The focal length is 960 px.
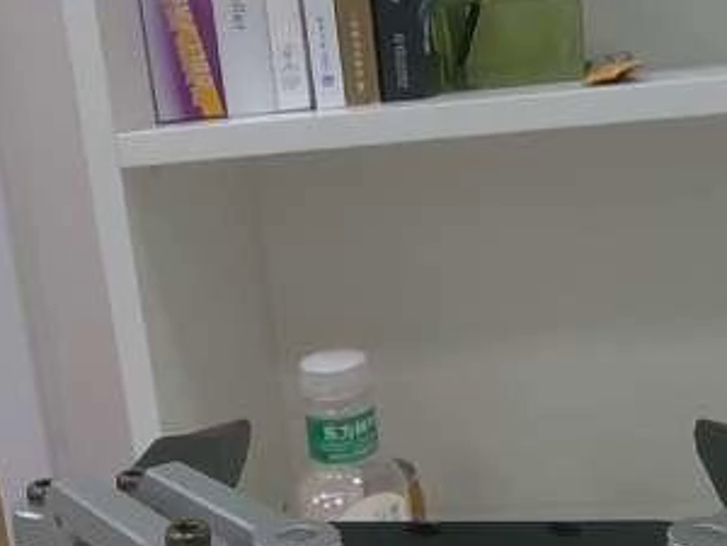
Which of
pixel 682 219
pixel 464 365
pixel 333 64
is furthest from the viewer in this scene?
pixel 464 365

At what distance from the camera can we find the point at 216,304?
643mm

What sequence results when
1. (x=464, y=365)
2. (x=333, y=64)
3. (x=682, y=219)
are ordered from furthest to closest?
(x=464, y=365) → (x=682, y=219) → (x=333, y=64)

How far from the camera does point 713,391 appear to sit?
2.385 feet

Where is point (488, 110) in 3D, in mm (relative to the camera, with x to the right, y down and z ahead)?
(63, -82, 471)

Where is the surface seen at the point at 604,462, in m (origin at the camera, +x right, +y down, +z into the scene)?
(0.192, 0.149, 0.754)

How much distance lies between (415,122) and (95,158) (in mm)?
170

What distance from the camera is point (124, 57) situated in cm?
52.2

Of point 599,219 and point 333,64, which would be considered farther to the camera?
point 599,219

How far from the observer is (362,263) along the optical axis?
0.747 m

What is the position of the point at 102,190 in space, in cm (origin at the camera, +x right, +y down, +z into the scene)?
(-13.7, -4.4, 51.2)

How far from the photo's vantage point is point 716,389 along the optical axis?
28.60 inches

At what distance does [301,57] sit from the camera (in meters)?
0.533

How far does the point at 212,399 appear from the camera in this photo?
2.057ft

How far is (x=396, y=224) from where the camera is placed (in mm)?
736

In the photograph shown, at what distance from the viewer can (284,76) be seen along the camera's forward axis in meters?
0.537

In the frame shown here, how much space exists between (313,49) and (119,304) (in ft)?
0.574

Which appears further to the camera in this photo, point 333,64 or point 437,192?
point 437,192

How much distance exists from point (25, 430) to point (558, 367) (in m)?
0.446

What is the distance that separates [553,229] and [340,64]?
10.18 inches

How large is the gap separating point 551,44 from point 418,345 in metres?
0.281

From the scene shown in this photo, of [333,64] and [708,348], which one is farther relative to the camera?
[708,348]

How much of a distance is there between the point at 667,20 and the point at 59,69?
46.7 cm
